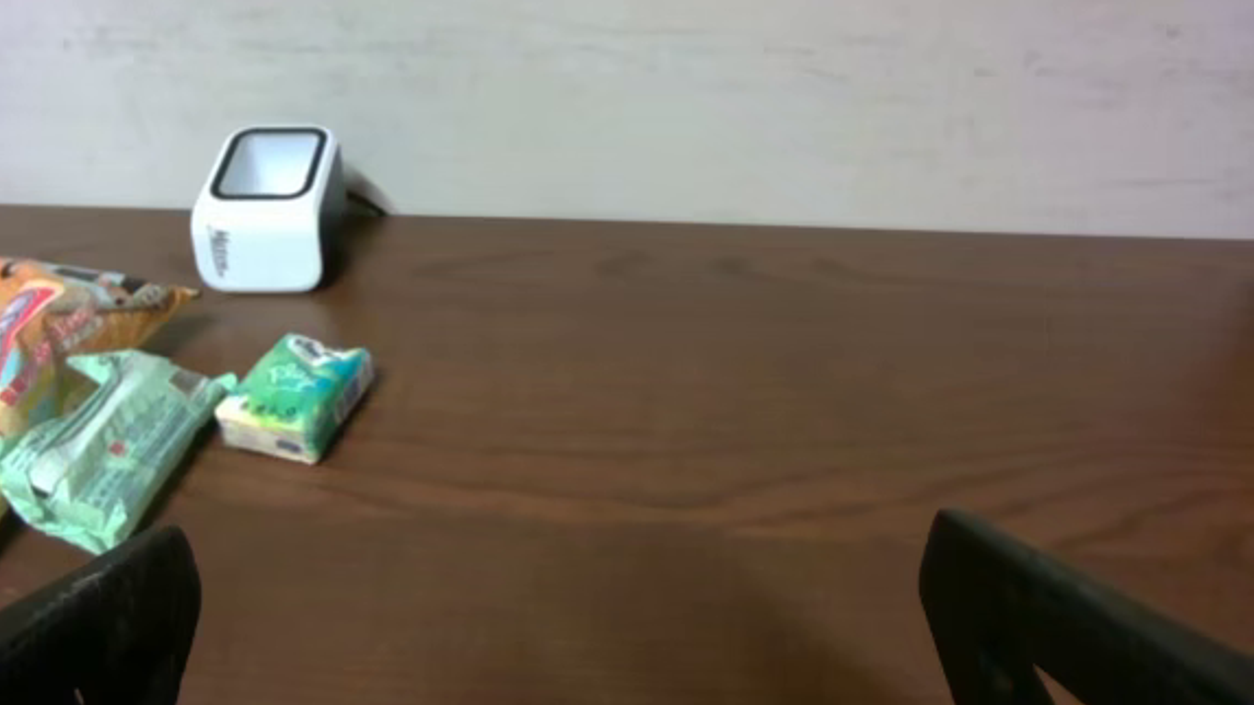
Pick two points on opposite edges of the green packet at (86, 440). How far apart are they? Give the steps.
Physical span ≈ 9.4 cm
Opposite edges: (30, 521), (146, 354)
Span in the image = sqrt((146 - 30)^2 + (521 - 354)^2) = 203 px
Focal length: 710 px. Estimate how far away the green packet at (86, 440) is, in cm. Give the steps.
Depth = focal length * physical span / span in the image = 710 * 9.4 / 203 = 32.9 cm
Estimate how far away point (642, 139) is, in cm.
56.9
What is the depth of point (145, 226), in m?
0.603
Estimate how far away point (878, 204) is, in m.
0.581
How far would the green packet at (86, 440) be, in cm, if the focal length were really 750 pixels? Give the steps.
Depth = focal length * physical span / span in the image = 750 * 9.4 / 203 = 34.7 cm
